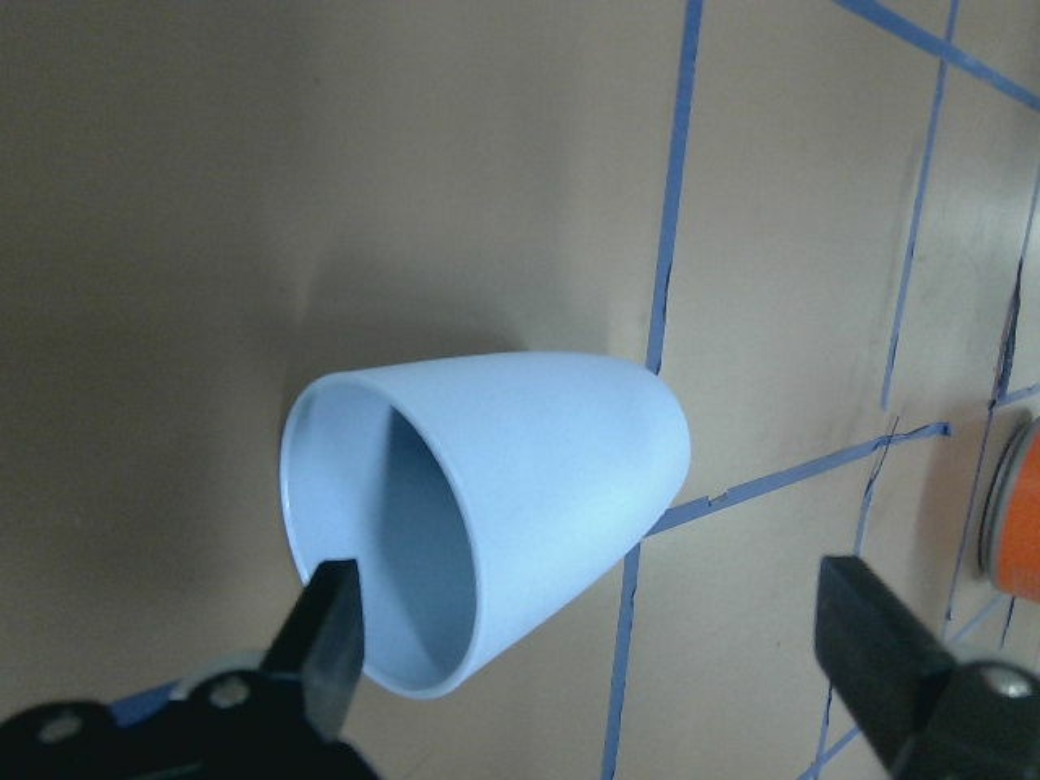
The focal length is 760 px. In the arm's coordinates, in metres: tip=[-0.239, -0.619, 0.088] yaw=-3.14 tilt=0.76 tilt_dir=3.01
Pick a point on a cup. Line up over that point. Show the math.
Cup: pixel (506, 506)
Where the gripper would land: (534, 543)
Gap right in the picture ≈ -0.006 m
Gap up in the picture ≈ 0.011 m
Picture right, in the arm's axes = (cos(yaw), sin(yaw)) = (cos(-3.14), sin(-3.14)) = (-1.000, -0.002)
Picture up, in the arm's axes = (-sin(yaw), cos(yaw)) = (0.002, -1.000)
Move = gap right × picture right + gap up × picture up = -0.006 × (-1.000, -0.002) + 0.011 × (0.002, -1.000) = (0.006, -0.011) m
Target = tip + move = (-0.239, -0.619) + (0.006, -0.011) = (-0.233, -0.630) m
Distance to move = √(0.006² + (-0.011)²) = 0.013 m
Already lined up (within 0.02 m)? 0.013 < 0.02, so yes
